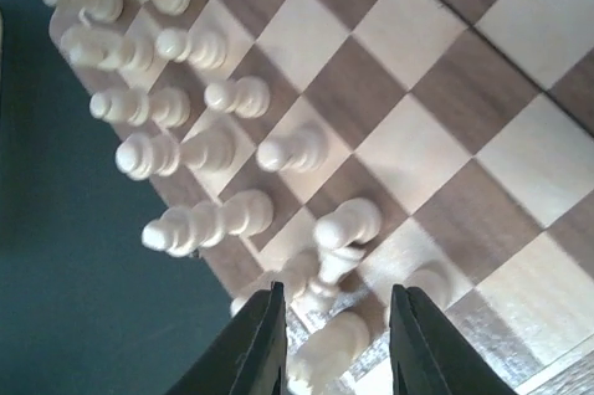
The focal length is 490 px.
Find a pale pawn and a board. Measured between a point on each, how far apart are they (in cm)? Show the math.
Pale pawn: at (326, 354), depth ≈ 15.3 cm
Board: at (470, 31), depth ≈ 15.4 cm
Gap in the image plane ≈ 11.2 cm
Depth gap = 15.4 - 15.3 = 0.1 cm
Total distance = √(gap in the image plane² + depth gap²) = √(11.2² + 0.1²) = 11.2 cm
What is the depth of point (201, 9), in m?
0.21
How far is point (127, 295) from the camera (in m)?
0.27
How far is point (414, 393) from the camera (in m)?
0.07
